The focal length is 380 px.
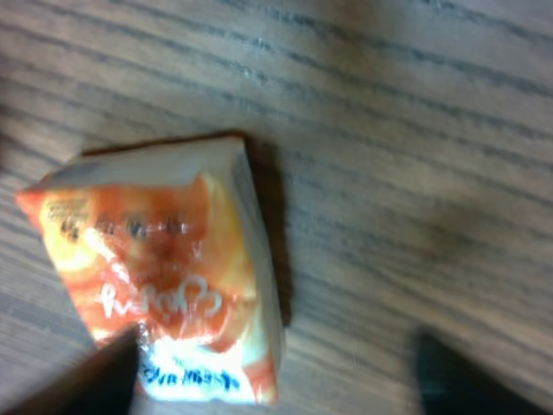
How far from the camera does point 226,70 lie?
0.299 ft

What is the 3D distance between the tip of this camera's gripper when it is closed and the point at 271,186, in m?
0.041

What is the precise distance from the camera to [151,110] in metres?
0.098

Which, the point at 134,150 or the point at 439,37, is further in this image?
the point at 134,150

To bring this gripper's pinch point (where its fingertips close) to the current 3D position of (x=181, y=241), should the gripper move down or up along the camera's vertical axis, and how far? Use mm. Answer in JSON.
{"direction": "up", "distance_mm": 27}

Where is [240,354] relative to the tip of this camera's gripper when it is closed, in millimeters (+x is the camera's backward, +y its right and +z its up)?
(-4, -9, -5)

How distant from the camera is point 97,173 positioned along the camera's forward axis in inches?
3.56

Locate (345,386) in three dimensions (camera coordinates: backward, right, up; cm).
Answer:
(-13.9, 2.6, -6.7)

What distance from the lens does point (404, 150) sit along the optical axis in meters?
0.095

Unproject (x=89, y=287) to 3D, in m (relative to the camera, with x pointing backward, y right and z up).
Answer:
(-0.092, -0.046, -0.020)

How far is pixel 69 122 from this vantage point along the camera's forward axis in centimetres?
10.3

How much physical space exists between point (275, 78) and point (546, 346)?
4.64 inches

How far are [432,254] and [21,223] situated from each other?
13.1 centimetres

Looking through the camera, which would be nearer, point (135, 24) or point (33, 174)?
point (135, 24)

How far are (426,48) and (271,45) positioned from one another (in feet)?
0.116

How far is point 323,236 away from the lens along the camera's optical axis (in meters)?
0.110

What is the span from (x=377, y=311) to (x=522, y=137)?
65 millimetres

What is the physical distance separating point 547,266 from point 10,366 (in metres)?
0.208

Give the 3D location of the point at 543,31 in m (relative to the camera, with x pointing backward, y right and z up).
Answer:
(-0.079, 0.057, 0.038)

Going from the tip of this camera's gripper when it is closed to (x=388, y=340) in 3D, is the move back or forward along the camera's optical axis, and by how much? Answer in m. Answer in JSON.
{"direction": "forward", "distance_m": 0.031}

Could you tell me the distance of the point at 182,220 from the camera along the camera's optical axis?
8.1cm

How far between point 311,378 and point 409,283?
0.056 m

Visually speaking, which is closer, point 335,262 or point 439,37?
point 439,37

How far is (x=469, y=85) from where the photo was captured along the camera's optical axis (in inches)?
3.37

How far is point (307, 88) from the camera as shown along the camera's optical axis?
3.57 inches
